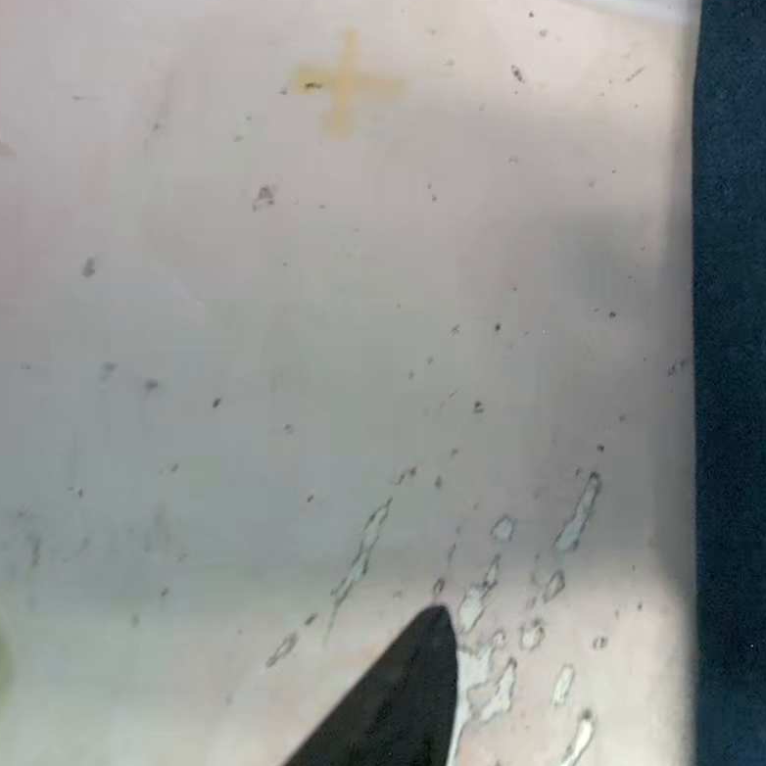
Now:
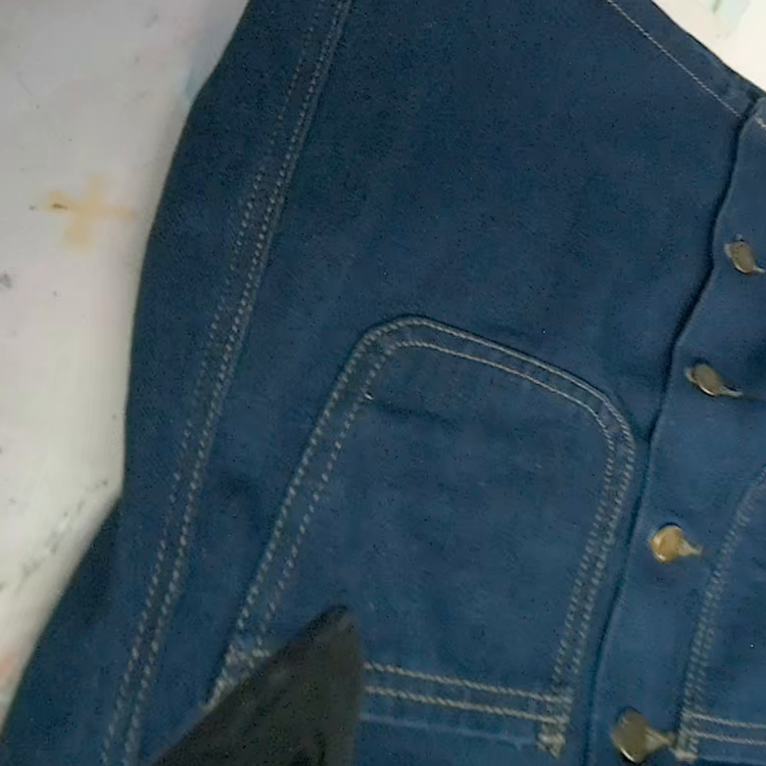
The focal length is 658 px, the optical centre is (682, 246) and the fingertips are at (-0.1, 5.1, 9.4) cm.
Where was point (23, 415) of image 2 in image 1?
[307, 378]
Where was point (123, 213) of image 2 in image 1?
[385, 81]
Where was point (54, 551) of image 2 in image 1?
[365, 571]
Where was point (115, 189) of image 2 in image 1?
[372, 50]
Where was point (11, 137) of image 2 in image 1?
[250, 0]
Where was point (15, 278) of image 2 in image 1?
[276, 190]
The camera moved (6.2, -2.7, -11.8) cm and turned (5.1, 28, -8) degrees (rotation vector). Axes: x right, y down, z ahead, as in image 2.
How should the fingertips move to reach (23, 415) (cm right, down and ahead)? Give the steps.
Same point in image 1: (307, 378)
Lens distortion: small
With the camera's turn undone = (307, 378) rotated by (-5.1, -28, 8) degrees = (-421, 425)
Disparity in x = -421 - 23 = -444 px
Pixels from centre = -421 - 682 = -1103 px
Depth = (focal length × move right - pixels from centre × move ahead) / disparity = (658 × 6.2 - (-1103) × (-11.8)) / (-444) = (4079.6 - 13015.4) / (-444) = -8935.8 / (-444) = 20.1 cm
Right of the camera ≈ -20.2 cm
Down from the camera ≈ 4.7 cm
Offset = (right, down, depth) - fingertips = (-20.2, 4.7, 20.1) - (-0.1, 5.1, 9.4) = (-20.1, -0.4, 10.7) cm
If I closed now, would that point be between the fingertips? no
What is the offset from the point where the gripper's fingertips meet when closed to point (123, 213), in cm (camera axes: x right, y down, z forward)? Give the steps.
Same point in image 1: (385, 81)
Lens distortion: small
With the camera's turn undone = (385, 81) rotated by (-5.1, -28, 8) degrees = (-106, -3)
Disparity in x = -106 - 123 = -229 px
Pixels from centre = -106 - 682 = -788 px
Depth = (focal length × move right - pixels from centre × move ahead) / disparity = (658 × 6.2 - (-788) × (-11.8)) / (-229) = (4079.6 - 9298.4) / (-229) = -5218.8 / (-229) = 22.8 cm
Right of the camera = (x - centre x) × depth / focal length = (123 - 682) × 22.8 / 658 = -19.4 cm
Down from the camera = (y - centre y) × depth / focal length = (213 - 246) × 22.8 / 658 = -1.1 cm
Offset = (right, down, depth) - fingertips = (-19.4, -1.1, 22.8) - (-0.1, 5.1, 9.4) = (-19.3, -6.2, 13.4) cm
If I closed now, would that point be between the fingertips? no
